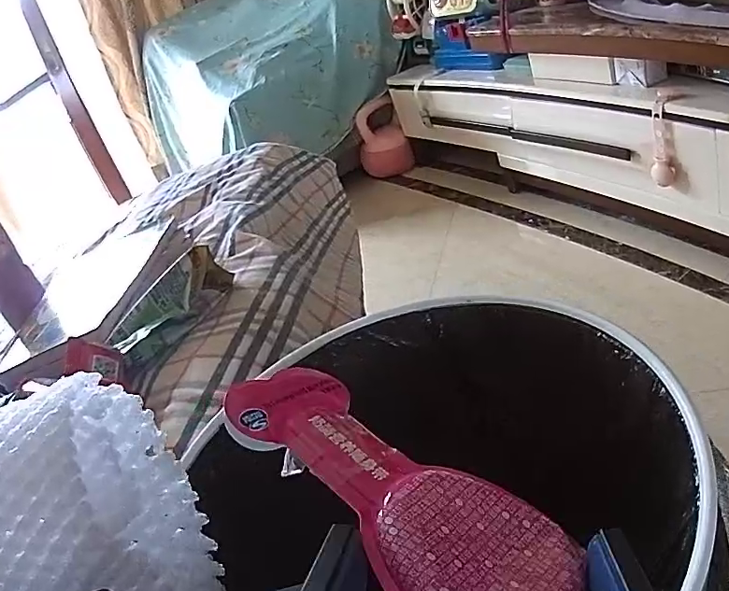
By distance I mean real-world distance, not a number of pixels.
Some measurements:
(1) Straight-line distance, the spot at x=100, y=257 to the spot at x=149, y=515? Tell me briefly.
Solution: Roughly 480 millimeters in a straight line.
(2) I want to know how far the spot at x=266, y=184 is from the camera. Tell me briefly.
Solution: Somewhere near 602 millimeters.
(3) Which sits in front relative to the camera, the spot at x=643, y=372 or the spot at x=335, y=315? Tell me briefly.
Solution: The spot at x=643, y=372 is nearer the lens.
